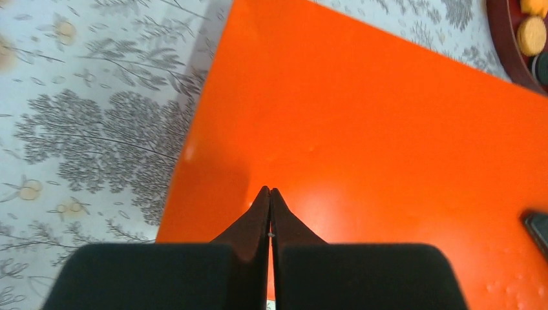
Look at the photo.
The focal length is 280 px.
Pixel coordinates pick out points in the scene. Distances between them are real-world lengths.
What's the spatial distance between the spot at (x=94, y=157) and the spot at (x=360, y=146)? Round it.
Approximately 20 centimetres.
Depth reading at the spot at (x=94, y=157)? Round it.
Approximately 21 centimetres.
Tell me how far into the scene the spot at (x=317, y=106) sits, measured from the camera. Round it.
Approximately 20 centimetres.
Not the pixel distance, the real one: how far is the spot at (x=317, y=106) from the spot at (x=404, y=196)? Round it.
Approximately 9 centimetres.
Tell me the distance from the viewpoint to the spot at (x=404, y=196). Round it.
Approximately 20 centimetres.
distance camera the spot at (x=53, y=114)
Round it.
Approximately 20 centimetres.
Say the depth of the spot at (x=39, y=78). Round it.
Approximately 19 centimetres.
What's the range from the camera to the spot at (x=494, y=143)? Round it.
Approximately 22 centimetres.
